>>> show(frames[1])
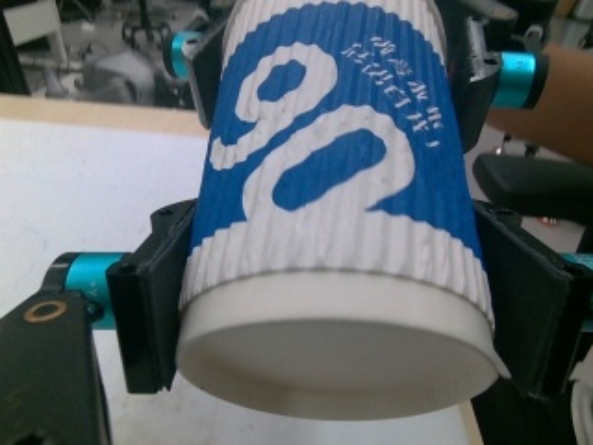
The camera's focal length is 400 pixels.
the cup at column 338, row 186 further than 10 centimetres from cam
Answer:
no
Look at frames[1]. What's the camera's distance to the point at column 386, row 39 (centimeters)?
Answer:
8.9
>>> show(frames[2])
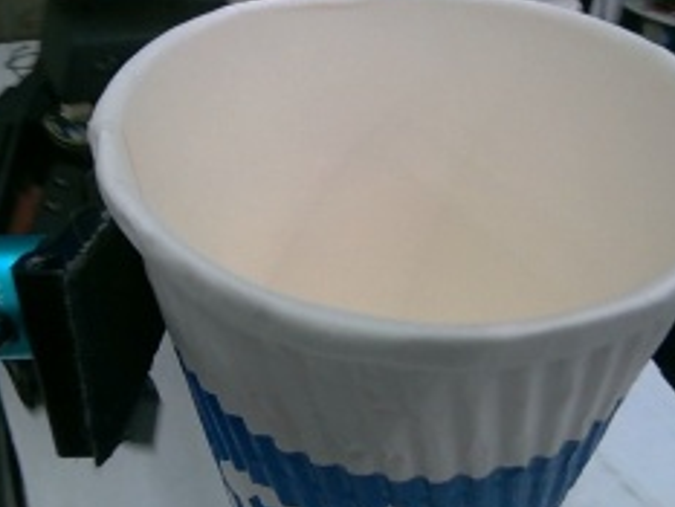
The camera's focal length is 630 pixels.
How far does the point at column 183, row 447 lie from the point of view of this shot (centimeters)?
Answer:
28.2
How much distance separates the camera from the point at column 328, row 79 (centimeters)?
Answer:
10.8
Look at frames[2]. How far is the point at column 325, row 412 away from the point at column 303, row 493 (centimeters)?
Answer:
1.9
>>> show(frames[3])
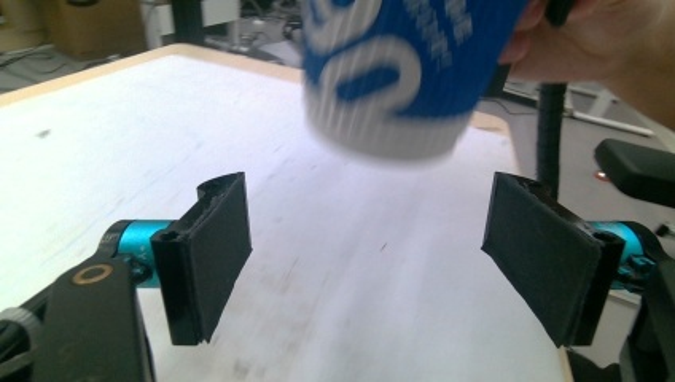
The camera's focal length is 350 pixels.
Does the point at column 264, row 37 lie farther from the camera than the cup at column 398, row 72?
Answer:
yes
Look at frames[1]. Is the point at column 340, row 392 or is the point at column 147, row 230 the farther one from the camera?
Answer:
point at column 147, row 230
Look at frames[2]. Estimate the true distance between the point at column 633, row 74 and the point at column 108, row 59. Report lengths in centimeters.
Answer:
13.6
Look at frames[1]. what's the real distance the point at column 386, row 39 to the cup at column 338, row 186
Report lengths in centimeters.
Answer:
4.1
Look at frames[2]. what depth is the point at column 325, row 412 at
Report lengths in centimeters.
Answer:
6.1
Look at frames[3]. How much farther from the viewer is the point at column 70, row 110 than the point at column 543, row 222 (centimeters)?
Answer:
26.5
